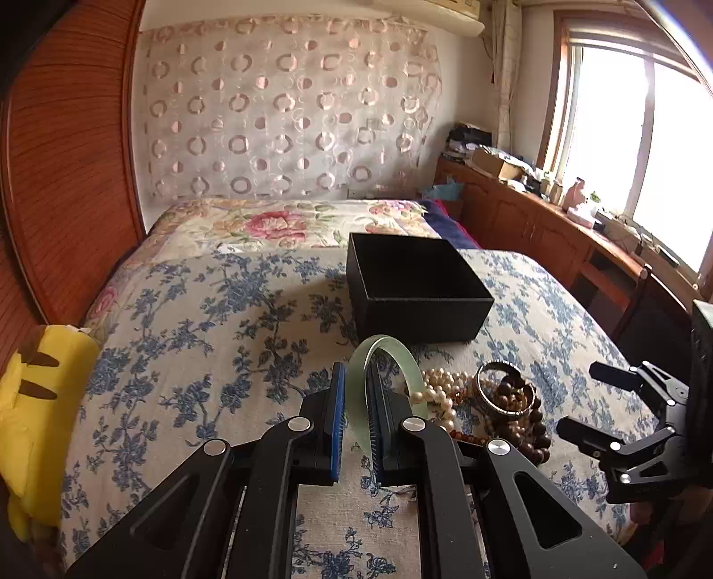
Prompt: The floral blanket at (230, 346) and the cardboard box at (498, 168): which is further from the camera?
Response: cardboard box

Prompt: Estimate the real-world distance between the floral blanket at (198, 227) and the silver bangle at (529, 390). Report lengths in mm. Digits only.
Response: 1227

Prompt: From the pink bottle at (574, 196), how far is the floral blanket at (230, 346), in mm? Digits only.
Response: 1759

